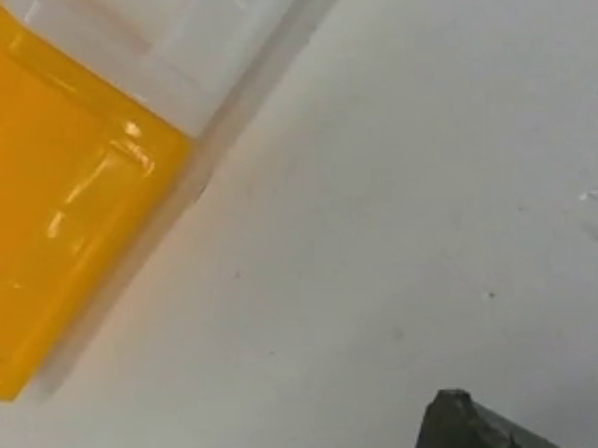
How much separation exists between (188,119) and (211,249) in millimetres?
51

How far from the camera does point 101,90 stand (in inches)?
11.36

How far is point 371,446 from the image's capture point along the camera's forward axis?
0.945 ft

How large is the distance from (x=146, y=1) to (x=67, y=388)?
0.157 metres

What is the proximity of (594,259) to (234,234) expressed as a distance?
12.1cm

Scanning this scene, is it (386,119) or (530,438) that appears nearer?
(530,438)

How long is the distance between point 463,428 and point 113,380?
0.230 metres

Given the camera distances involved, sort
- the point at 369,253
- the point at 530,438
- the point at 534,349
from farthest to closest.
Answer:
the point at 369,253 → the point at 534,349 → the point at 530,438

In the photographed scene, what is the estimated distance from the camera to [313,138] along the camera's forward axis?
0.319 m

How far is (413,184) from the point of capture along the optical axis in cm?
30.0

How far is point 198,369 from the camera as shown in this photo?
32.1 centimetres

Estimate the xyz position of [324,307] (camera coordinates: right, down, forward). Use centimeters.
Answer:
(0.6, 2.8, 30.5)

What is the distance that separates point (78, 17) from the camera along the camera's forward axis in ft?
0.934

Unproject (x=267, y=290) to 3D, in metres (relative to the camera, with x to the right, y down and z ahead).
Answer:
(-0.013, 0.023, 0.316)

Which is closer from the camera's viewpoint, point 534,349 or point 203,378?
point 534,349

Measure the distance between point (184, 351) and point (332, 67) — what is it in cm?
11.3

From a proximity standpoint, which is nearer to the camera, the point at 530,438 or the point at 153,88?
the point at 530,438

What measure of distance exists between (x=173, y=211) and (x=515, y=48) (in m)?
0.131

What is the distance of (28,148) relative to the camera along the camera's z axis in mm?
371

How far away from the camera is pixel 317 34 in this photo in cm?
32.6

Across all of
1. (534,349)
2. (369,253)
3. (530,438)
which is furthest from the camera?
(369,253)

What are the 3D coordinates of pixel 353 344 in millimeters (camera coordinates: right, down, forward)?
(16, 39, 298)

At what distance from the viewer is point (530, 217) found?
0.282 m
